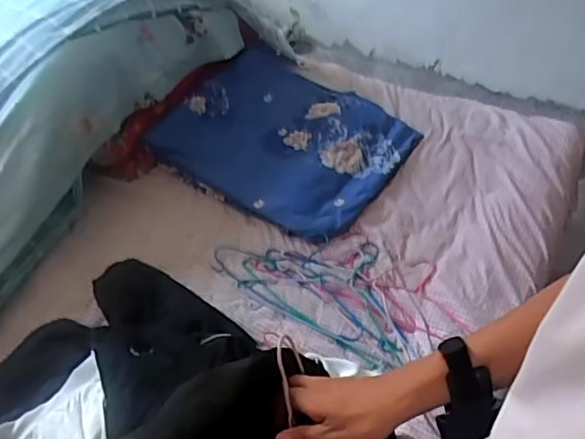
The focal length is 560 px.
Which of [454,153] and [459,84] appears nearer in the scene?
[454,153]

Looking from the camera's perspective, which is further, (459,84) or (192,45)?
(459,84)

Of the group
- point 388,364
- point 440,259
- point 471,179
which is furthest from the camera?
point 471,179

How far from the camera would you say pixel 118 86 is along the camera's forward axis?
4.537 feet

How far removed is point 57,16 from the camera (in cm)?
129.6

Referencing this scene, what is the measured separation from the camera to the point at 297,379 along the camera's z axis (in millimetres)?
575

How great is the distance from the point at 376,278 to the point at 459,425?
807 mm

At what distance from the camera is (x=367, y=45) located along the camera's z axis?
8.842ft

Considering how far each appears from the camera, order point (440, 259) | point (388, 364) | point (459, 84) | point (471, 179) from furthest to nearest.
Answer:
1. point (459, 84)
2. point (471, 179)
3. point (440, 259)
4. point (388, 364)

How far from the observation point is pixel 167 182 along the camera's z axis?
148.0 centimetres

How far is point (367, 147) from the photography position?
154.0 centimetres

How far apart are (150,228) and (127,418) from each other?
50.6cm

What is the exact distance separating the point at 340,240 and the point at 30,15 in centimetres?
89.3

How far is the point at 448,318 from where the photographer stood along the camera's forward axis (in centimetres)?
124.3

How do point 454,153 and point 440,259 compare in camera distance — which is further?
point 454,153

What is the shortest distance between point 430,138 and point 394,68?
1286mm

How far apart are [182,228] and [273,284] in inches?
10.16

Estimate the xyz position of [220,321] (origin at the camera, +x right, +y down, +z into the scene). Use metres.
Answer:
(-0.153, 0.218, 1.203)

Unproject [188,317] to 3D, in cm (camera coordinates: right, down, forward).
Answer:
(-21.8, 20.6, 119.1)

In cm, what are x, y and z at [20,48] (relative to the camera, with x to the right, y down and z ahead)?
(-60.0, -37.7, 126.5)

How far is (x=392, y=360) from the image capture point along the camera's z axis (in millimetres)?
1164

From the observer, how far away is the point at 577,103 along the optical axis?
2510 millimetres

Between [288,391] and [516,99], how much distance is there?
2.399 meters
